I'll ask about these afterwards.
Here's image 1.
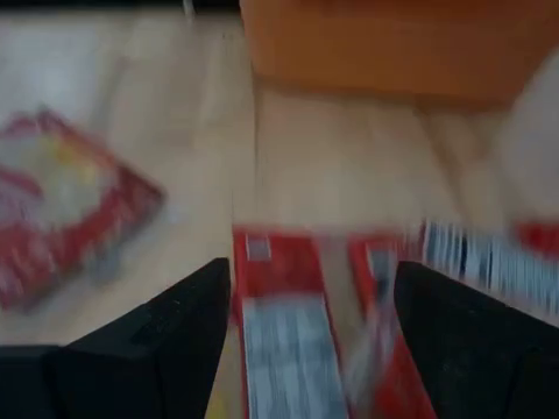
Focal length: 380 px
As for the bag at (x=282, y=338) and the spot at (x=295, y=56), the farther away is the spot at (x=295, y=56).
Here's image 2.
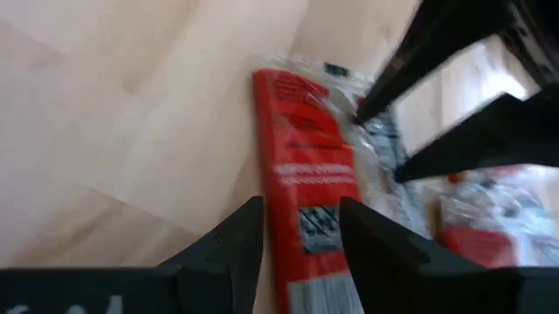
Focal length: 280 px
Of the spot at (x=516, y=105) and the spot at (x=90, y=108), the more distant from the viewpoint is the spot at (x=516, y=105).
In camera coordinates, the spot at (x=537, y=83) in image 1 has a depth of 35 cm.
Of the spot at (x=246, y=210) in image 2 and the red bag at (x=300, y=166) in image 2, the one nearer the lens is the spot at (x=246, y=210) in image 2.
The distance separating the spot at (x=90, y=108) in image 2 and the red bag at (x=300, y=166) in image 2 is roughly 7 cm.
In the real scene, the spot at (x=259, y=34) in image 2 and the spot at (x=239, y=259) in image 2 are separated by 11 cm, point to point.
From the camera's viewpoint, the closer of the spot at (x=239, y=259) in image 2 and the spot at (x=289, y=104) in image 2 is the spot at (x=239, y=259) in image 2.
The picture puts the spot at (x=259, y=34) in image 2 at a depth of 14 cm.
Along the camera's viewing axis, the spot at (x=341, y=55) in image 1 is 31 cm out.
